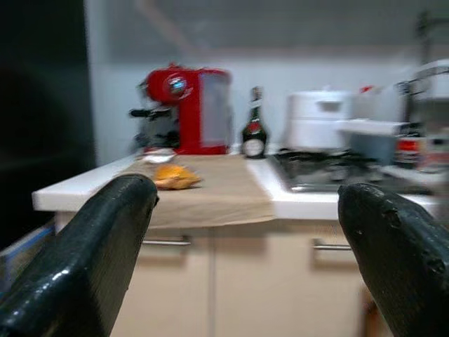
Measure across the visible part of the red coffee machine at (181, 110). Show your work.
True span ≈ 24.8 cm
Edges: (181, 67), (181, 153)
Apparent span = 153 - 67 = 86 px
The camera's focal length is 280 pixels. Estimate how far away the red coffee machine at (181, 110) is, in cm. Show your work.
Depth = focal length · true span / apparent span = 280 · 24.8 / 86 = 80.7 cm
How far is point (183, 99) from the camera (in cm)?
82.3
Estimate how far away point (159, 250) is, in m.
0.529
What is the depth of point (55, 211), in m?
0.526
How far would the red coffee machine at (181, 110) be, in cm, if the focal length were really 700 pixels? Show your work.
Depth = focal length · true span / apparent span = 700 · 24.8 / 86 = 201.9 cm
